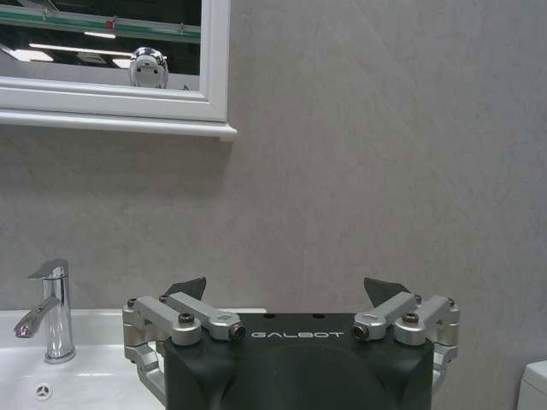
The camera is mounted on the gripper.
The depth of the tap at 51,309 is 55.8 cm.
The depth of the grey wall at 367,154 is 65.5 cm.
The depth of the spot at 397,243 is 68.8 cm.
The depth of the spot at 361,136 is 64.9 cm.
The depth of the spot at 368,86 is 63.5 cm.
The depth of the spot at 105,280 is 65.7 cm.
